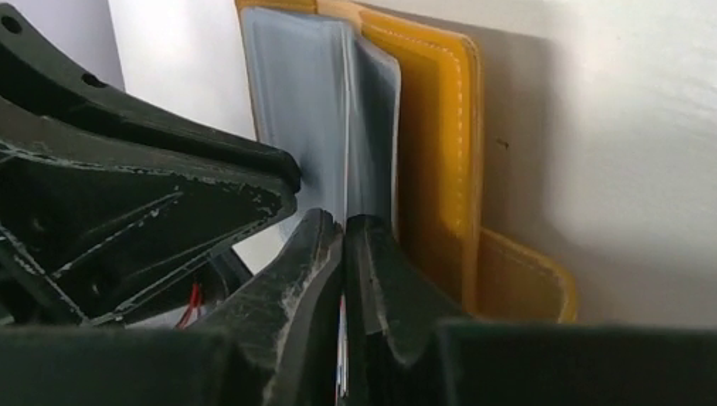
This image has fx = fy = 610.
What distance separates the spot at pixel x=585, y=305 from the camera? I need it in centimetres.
roughly 13.0 cm

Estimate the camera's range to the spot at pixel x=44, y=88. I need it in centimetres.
roughly 20.4 cm

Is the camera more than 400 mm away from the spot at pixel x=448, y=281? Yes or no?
no

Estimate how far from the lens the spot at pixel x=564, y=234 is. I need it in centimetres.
roughly 12.9 cm

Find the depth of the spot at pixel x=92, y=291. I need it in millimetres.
roughly 208 mm

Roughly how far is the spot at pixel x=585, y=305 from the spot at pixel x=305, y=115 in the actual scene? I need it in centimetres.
roughly 11.1 cm

